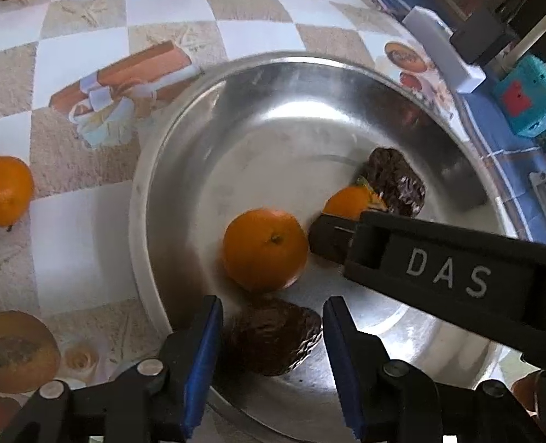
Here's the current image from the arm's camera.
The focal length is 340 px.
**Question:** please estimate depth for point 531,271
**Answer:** 1.8 in

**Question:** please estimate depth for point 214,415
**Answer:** 5.3 in

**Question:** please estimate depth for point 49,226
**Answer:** 5.6 in

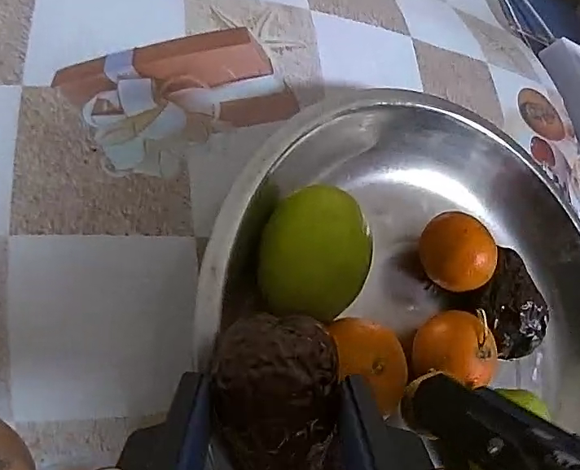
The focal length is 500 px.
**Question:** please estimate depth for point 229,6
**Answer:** 8.6 in

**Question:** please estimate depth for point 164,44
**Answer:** 7.7 in

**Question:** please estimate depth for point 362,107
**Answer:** 7.7 in

